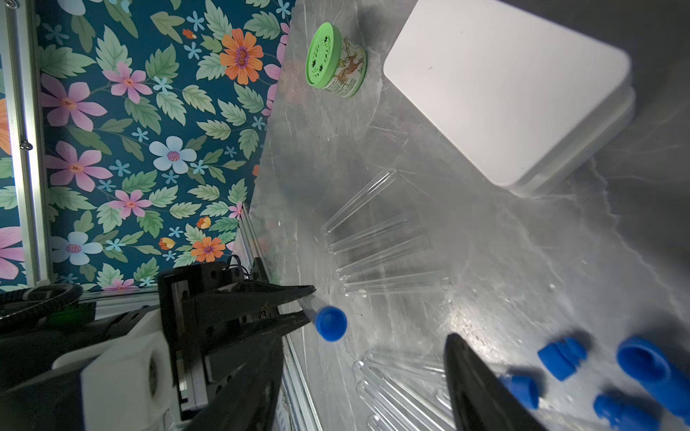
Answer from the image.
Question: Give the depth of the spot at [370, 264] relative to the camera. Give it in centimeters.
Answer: Around 27.0 centimeters.

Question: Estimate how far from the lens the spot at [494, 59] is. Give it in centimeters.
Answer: Around 13.1 centimeters.

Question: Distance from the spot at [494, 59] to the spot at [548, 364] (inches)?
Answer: Around 6.4 inches.

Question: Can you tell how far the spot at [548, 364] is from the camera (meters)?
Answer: Around 0.137 meters.

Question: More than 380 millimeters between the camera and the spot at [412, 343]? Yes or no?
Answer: No.

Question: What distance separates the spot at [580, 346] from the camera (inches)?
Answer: Around 5.3 inches.

